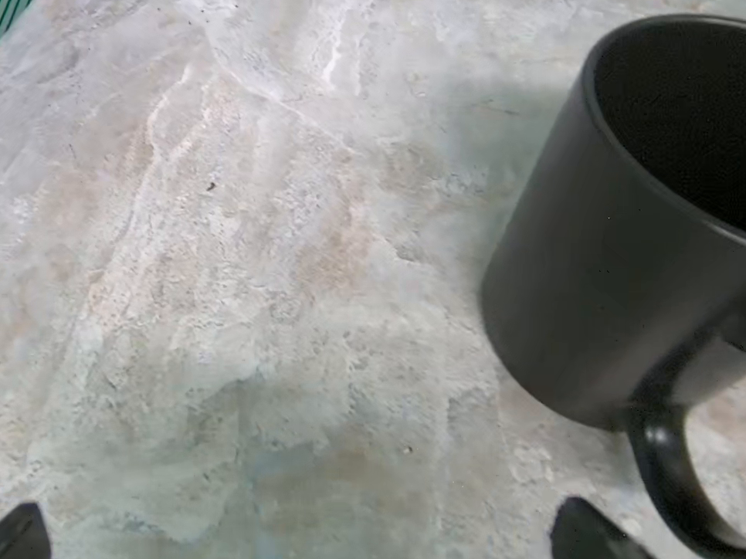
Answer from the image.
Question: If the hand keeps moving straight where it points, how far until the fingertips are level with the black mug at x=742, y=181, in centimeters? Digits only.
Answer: 9.5

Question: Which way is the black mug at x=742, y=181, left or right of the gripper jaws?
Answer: right

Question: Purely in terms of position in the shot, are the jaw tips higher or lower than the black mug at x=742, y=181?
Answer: lower

